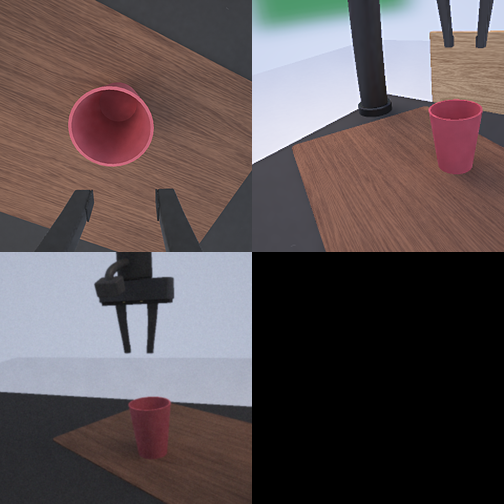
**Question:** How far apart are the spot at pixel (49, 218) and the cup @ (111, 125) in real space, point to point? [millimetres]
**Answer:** approx. 203 millimetres

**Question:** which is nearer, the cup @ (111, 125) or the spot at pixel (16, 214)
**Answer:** the cup @ (111, 125)

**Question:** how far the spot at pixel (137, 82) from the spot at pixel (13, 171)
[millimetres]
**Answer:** approx. 234 millimetres

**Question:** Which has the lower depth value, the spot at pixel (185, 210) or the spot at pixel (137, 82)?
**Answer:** the spot at pixel (137, 82)

